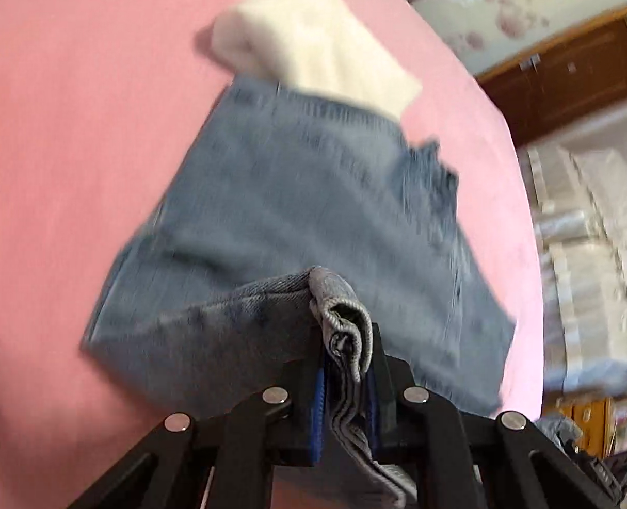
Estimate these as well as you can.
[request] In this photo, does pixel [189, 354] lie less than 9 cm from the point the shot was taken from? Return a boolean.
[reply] False
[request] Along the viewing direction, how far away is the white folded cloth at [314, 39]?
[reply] Roughly 32.9 cm.
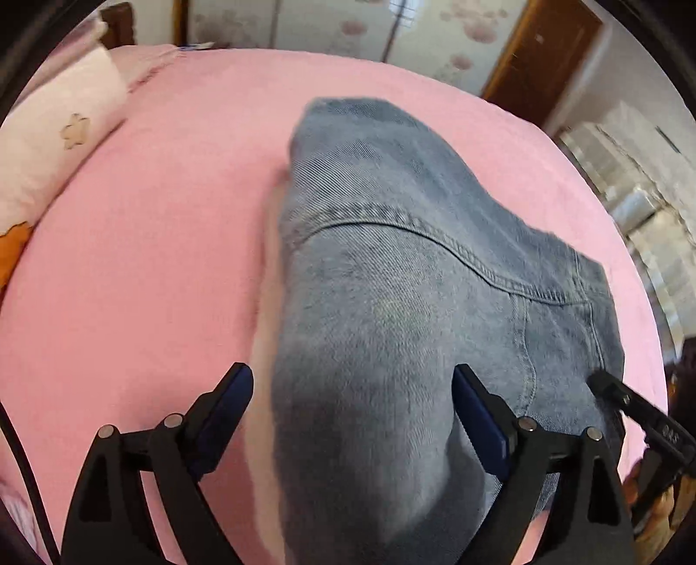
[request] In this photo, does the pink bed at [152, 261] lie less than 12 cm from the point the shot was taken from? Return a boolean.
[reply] False
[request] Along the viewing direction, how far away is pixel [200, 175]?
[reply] Roughly 24.7 cm.
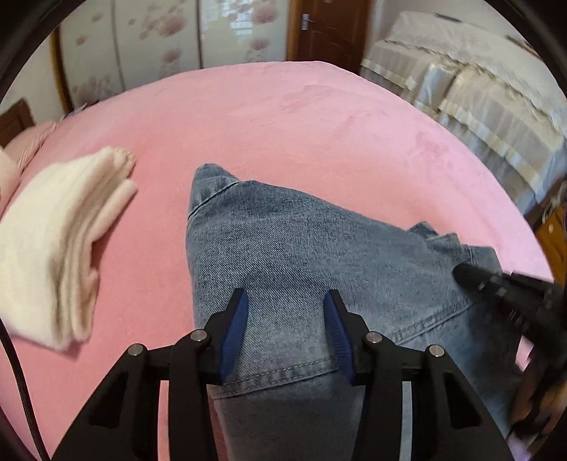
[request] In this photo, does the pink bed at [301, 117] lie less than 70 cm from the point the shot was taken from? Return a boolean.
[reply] True
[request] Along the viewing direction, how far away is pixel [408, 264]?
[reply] Roughly 15.9 cm.
